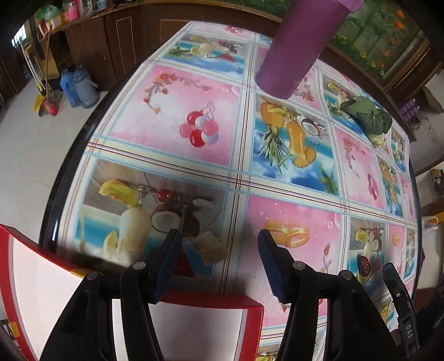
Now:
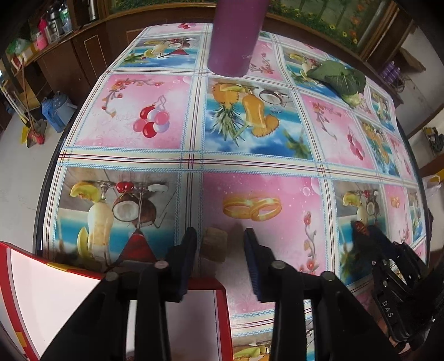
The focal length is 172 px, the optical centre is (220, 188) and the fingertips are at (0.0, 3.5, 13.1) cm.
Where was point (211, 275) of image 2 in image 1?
[242, 293]
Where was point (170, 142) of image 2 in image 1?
[218, 157]
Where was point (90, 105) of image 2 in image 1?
[130, 93]
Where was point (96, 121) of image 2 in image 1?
[136, 114]
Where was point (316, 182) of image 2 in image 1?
[338, 217]
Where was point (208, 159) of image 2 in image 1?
[255, 183]
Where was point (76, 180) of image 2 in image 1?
[109, 176]
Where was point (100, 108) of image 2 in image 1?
[141, 100]
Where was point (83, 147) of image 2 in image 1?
[119, 141]
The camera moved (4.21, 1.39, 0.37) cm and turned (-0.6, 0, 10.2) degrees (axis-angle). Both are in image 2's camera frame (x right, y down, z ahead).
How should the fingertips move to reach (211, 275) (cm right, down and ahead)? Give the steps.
Match in image 1: (242, 293)
Lens distortion: too large to triangulate
Depth ≈ 12.4 cm
Right of the camera ≈ -0.7 cm
Down from the camera ≈ 7.0 cm
Offset = (right, down, depth) - fingertips = (-0.7, 7.0, 12.4) - (0.0, 3.5, 13.1) = (-0.7, 3.5, -0.7) cm
Would the fingertips close on that exact spot? no
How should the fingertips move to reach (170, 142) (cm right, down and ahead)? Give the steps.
Match in image 1: (218, 157)
Lens distortion: too large to triangulate
Depth ≈ 15.8 cm
Right of the camera ≈ -4.9 cm
Down from the camera ≈ -4.4 cm
Offset = (right, down, depth) - fingertips = (-4.9, -4.4, 15.8) - (0.0, 3.5, 13.1) = (-4.9, -7.9, 2.7) cm
Would the fingertips close on that exact spot? no
